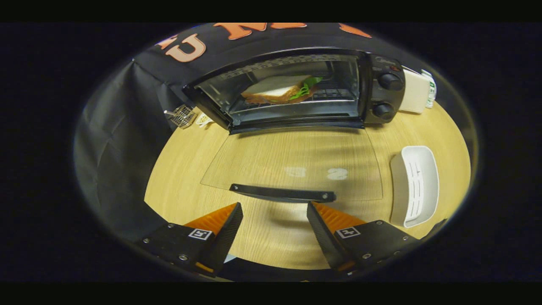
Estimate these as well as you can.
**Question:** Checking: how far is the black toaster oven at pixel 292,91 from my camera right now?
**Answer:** The depth is 201 mm.

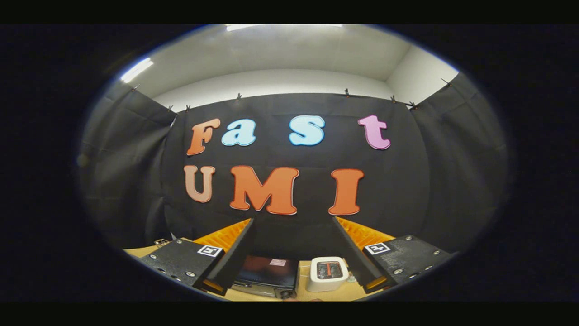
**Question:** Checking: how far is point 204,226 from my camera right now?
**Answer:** The depth is 720 mm.

